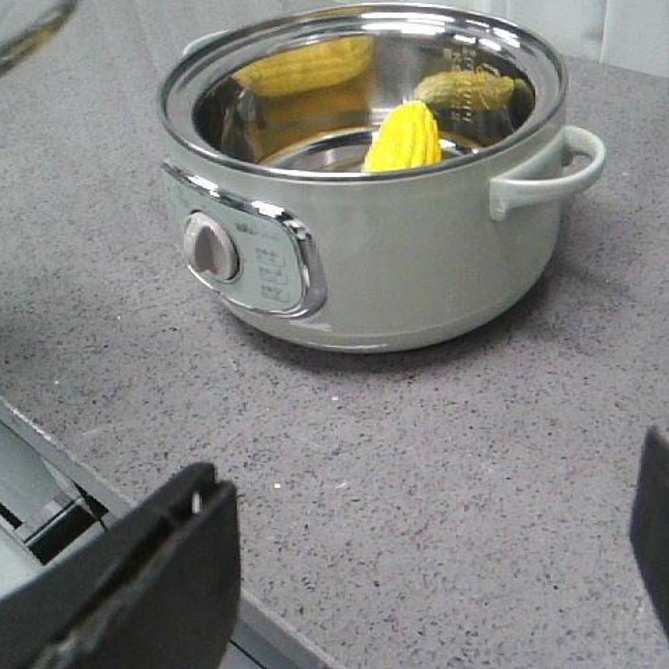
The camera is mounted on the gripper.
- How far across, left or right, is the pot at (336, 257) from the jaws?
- 4.6 cm to the left
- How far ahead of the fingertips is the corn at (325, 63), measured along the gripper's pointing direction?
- Approx. 42.8 cm
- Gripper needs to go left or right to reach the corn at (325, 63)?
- Left
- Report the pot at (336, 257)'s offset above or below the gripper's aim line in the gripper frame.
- 2.2 cm down
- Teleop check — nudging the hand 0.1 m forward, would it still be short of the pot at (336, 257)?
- Yes
